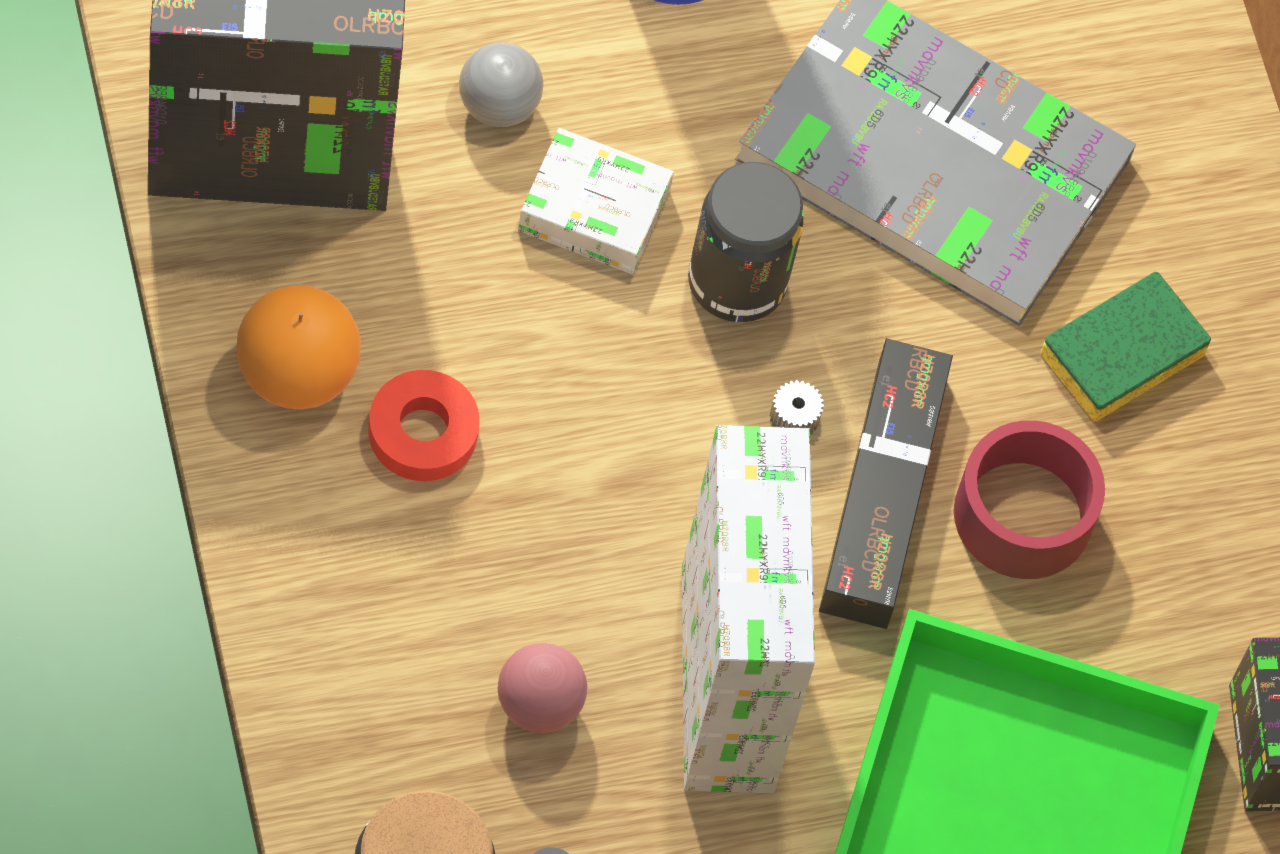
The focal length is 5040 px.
1. Where along the depth axis is the box seen at <747, 609>, counting from the camera?
3.02 m
2. So how far away from us is the spot at pixel <144, 387> in this picture?
4.31 m
3. Is the gap between the camera and the gear seen at <797, 407> smaller than 2 m? Write 1 for yes and 0 for no.
0
4. What's the depth of the spot at pixel <45, 294> in this frame?
4.34 m
5. please estimate depth for the spot at pixel <59, 818>
4.13 m
6. Guess how far the spot at pixel <861, 507> is from the lens.
3.26 m
7. The spot at pixel <1011, 209> is how far from the camera?
3.37 m
8. So how far away from us is the spot at pixel <923, 763> in this picture?
3.22 m
